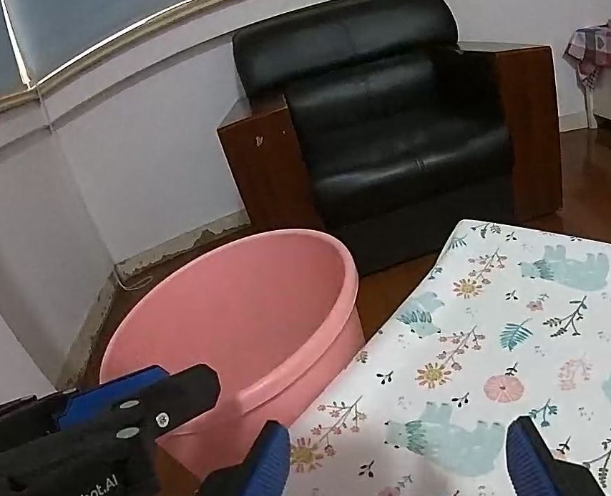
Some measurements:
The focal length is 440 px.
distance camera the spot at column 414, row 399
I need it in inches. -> 9
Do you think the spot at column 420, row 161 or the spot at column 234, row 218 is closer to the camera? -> spot at column 420, row 161
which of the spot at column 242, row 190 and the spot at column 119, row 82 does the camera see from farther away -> spot at column 119, row 82
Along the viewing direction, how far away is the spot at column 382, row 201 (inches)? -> 44
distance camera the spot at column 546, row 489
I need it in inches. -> 3
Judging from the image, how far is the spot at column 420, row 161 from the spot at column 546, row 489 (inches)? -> 42
